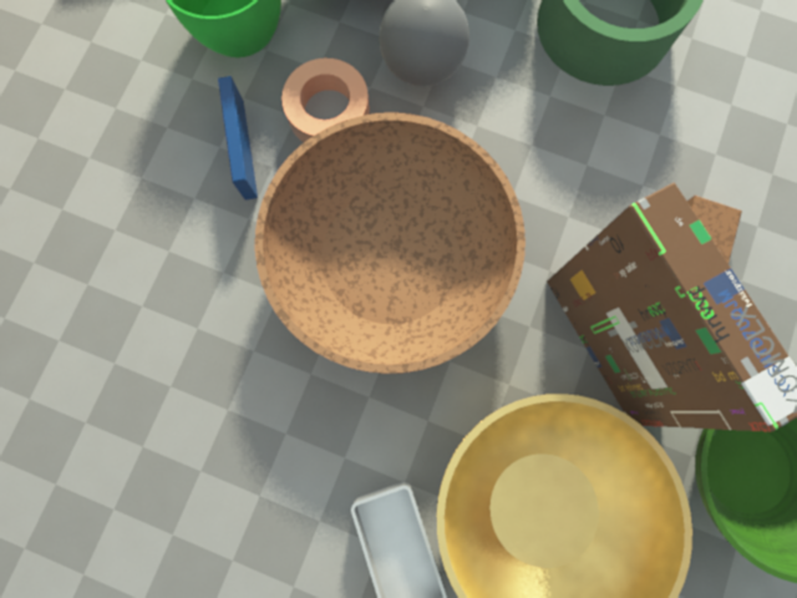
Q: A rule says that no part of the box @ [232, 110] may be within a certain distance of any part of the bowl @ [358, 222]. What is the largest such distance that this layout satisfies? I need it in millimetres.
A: 20
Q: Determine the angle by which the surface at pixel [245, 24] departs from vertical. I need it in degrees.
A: 3
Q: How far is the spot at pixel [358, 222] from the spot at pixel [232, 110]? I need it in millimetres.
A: 102
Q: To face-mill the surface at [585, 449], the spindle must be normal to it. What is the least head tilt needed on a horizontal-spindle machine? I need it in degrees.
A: 52
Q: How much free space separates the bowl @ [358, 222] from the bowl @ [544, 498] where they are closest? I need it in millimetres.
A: 35
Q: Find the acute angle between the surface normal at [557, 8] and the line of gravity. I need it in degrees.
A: 90
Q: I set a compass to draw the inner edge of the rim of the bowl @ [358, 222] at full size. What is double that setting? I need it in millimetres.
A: 143
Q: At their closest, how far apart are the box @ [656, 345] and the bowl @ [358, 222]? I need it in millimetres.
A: 22
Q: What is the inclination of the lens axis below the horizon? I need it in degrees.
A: 79
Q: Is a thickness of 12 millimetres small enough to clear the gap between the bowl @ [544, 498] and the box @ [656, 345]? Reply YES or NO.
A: NO.
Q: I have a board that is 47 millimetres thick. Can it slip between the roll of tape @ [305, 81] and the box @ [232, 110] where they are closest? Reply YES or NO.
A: NO.
